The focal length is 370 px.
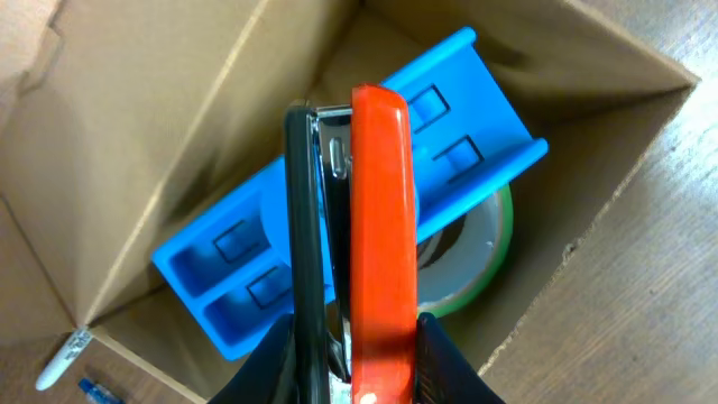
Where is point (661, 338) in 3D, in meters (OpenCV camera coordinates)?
(0.188, 0.084, 0.225)

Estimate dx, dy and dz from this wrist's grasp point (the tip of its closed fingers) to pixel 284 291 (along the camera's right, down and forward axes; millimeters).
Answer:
(-28, 0, 44)

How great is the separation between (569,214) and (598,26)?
0.211 ft

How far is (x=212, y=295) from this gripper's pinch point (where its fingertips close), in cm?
6.7

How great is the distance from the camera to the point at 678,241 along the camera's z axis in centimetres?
21.8

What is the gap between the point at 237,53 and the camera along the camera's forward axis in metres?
0.122

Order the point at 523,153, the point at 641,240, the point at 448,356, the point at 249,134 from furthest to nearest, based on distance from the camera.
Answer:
the point at 641,240
the point at 249,134
the point at 523,153
the point at 448,356

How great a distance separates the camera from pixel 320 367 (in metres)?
0.077

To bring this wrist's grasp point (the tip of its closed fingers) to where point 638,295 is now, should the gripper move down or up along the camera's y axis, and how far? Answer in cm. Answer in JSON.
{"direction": "down", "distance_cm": 2.4}

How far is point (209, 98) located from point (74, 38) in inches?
4.17

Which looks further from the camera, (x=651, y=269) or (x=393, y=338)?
(x=651, y=269)

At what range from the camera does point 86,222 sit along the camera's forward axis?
149 mm

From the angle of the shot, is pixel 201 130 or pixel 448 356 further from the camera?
pixel 201 130

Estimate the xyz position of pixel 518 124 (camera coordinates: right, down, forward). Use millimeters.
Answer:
(58, -29, 134)

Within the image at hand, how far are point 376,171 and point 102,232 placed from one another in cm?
13.0

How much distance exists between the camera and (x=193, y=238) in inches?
5.26

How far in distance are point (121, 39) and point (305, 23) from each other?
7.9cm

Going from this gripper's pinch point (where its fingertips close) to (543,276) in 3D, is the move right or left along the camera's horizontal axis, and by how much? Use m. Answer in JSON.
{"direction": "right", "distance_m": 0.067}

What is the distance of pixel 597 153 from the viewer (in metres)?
0.141

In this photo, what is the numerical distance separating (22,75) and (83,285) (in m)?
0.121

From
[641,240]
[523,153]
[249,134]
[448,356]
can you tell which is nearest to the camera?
[448,356]

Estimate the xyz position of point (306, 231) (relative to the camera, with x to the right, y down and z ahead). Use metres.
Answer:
(-0.011, 0.006, 0.073)

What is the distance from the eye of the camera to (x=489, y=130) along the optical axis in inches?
5.23

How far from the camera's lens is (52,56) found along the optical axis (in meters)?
0.181

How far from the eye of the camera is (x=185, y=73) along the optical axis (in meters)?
0.131

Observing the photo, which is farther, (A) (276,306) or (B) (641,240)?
(B) (641,240)
